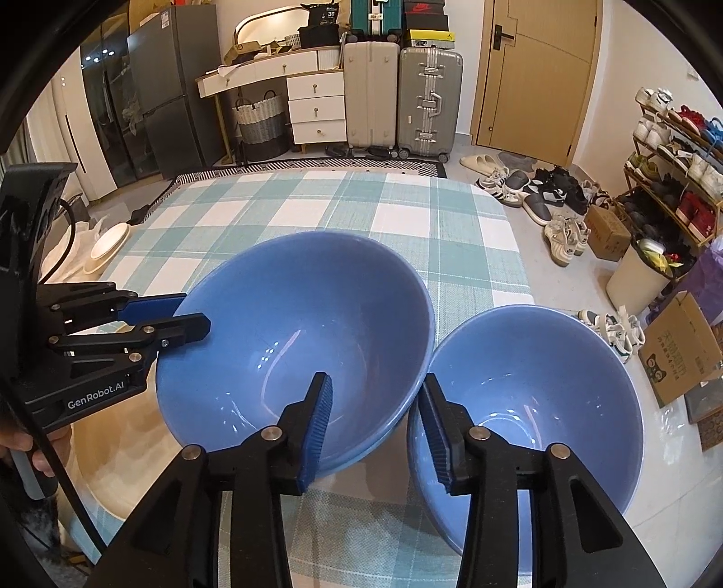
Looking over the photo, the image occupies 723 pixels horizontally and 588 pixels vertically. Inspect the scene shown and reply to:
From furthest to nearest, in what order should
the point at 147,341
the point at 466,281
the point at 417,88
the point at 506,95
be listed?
the point at 506,95, the point at 417,88, the point at 466,281, the point at 147,341

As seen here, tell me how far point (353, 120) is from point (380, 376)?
187.1cm

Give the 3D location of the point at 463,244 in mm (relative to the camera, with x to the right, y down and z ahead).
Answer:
(126, -99, 374)

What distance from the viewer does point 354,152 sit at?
1.677 m

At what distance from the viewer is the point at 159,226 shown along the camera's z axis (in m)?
0.421

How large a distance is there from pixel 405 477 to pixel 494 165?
1963mm

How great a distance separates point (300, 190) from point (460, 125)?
2159mm

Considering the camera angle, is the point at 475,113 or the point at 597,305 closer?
the point at 597,305

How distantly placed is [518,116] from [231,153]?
2.433 metres

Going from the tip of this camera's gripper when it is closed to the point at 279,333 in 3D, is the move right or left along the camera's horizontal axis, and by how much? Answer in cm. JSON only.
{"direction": "left", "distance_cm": 7.8}

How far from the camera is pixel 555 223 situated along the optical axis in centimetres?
118.2

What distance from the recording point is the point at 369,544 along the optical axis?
0.548 feet

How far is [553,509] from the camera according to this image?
1.93 inches

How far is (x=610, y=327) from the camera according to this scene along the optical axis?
70.7cm

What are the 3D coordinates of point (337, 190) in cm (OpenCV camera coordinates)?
(-6.8, -22.2, 46.1)

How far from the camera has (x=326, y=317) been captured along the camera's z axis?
0.217 meters

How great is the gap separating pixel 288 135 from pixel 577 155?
259.4cm

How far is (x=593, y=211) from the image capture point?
3.708 ft

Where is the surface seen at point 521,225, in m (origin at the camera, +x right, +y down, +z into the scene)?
(0.754, -0.452, 1.236)

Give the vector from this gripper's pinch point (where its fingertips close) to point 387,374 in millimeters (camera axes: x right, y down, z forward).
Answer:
(7, 2, 44)

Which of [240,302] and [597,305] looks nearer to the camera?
[240,302]

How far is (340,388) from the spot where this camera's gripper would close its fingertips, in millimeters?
74

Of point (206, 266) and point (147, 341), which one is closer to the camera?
point (147, 341)

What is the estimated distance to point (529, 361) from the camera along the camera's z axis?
0.201m

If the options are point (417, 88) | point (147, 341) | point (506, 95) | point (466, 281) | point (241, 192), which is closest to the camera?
point (147, 341)

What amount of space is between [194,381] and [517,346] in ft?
0.789

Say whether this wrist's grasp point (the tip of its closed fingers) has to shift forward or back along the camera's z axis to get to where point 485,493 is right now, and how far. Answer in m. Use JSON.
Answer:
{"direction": "back", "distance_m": 0.072}
